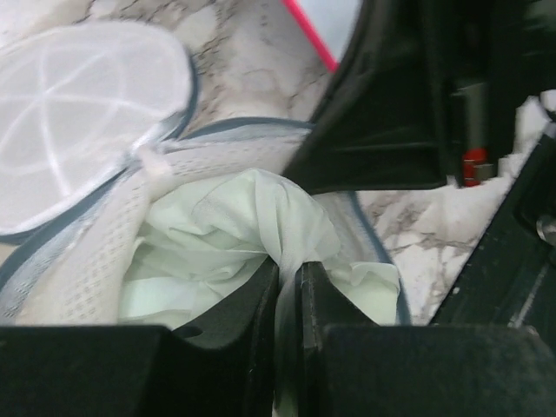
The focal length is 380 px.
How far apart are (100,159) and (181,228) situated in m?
0.132

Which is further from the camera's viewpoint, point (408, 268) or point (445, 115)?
point (408, 268)

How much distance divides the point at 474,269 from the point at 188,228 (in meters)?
0.257

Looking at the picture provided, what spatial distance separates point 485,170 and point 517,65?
0.141ft

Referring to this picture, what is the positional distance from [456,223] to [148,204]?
25.9cm

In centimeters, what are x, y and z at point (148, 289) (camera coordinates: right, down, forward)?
(-5.0, 3.2, 15.0)

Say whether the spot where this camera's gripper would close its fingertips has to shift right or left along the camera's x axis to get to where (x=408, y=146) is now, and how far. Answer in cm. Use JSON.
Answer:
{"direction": "right", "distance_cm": 5.0}

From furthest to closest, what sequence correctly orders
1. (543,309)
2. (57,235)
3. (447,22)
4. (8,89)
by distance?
(543,309) > (8,89) > (57,235) > (447,22)

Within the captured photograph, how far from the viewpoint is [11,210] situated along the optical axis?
0.795ft

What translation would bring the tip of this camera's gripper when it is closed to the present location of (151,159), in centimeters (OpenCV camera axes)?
(-5.6, -4.0, 0.7)

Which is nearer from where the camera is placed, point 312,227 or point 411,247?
point 312,227

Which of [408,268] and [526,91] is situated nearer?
[526,91]

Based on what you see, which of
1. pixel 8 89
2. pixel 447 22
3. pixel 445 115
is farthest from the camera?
pixel 8 89

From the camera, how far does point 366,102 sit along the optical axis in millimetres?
148

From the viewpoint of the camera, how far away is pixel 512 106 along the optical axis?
12.6cm

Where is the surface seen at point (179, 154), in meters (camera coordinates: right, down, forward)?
(-0.040, -0.022, 0.160)

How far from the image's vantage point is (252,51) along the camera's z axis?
1.025 ft

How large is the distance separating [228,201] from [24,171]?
17.9 cm

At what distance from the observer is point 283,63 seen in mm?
316

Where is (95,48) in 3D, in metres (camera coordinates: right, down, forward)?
(-0.124, -0.110, 0.269)

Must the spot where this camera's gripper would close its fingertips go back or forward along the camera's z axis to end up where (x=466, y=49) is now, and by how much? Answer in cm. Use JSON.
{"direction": "back", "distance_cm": 2.5}

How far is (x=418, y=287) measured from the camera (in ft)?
0.943

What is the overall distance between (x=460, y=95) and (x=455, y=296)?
0.214 metres

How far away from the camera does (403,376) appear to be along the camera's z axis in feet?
0.099

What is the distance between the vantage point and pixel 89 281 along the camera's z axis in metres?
0.137

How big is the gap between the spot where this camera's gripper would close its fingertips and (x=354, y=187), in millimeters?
54

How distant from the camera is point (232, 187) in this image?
5.64 inches
